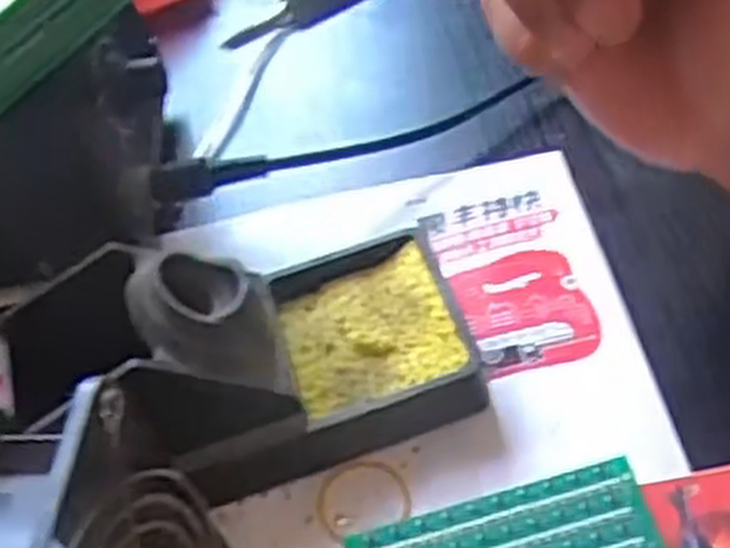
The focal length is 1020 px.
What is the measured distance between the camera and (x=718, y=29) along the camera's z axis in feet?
0.79

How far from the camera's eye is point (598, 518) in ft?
1.04

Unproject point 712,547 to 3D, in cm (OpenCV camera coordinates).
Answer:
(10.8, 8.5, 31.4)

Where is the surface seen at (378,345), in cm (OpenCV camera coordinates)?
(0.5, 2.5, 35.9)

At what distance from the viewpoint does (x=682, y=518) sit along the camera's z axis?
319 mm

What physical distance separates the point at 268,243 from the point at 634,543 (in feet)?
0.68

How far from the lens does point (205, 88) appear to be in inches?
20.70

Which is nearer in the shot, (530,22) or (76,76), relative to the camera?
(530,22)

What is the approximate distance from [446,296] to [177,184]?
116mm

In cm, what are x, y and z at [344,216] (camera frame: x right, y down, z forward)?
(-0.9, -2.5, 44.0)

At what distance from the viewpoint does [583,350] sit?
14.64 inches

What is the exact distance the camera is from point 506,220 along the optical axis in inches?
16.29

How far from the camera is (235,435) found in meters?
0.33

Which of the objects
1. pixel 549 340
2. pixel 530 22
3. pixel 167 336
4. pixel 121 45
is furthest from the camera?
pixel 121 45

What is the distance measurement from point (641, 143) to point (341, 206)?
17.1 cm

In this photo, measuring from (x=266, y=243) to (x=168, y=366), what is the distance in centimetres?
14.4

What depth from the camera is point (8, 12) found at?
1.079 ft

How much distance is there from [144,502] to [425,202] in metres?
0.21

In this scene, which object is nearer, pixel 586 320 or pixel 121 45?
pixel 586 320

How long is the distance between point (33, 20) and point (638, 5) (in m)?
0.20

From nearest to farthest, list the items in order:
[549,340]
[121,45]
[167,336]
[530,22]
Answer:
[530,22] → [167,336] → [549,340] → [121,45]

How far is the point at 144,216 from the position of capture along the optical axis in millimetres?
412

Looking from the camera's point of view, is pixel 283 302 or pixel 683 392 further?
pixel 683 392
